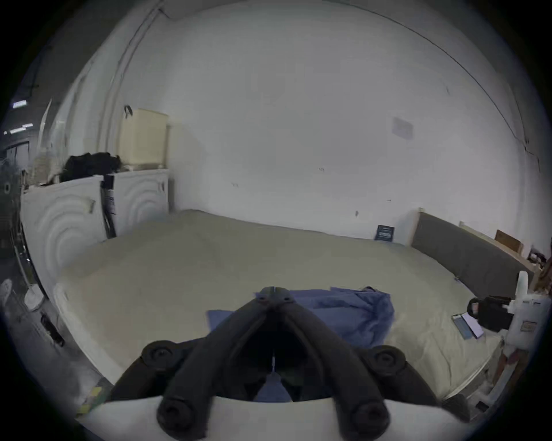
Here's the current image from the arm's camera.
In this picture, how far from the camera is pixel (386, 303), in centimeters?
About 36.4 cm from the camera.
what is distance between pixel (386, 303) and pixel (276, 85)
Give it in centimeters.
The distance is about 146.0 cm.
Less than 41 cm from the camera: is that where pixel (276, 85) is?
Nope
